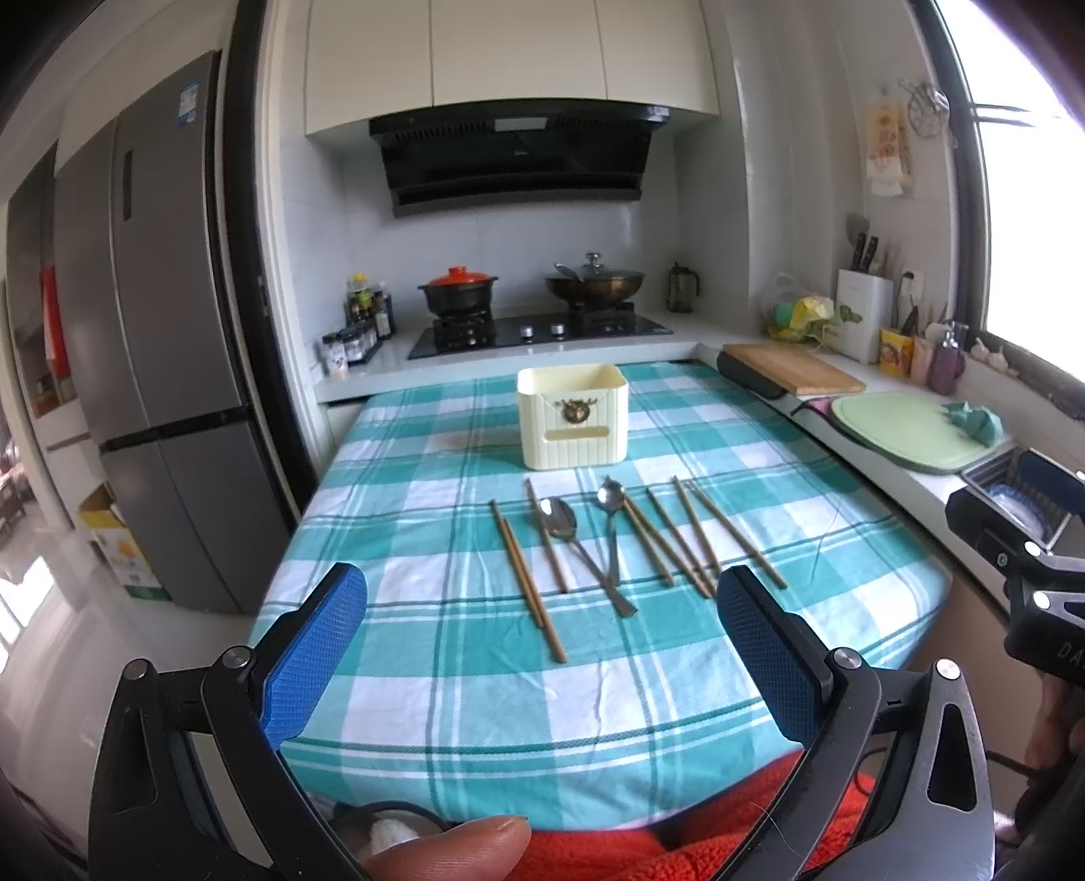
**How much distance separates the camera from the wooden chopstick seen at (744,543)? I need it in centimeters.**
Maybe 45.8 cm.

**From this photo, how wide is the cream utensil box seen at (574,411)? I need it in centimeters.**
Roughly 16.1 cm.

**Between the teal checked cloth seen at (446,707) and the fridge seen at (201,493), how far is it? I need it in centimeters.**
Around 118.9 cm.

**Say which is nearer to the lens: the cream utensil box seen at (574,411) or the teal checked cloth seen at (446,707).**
Closer: the teal checked cloth

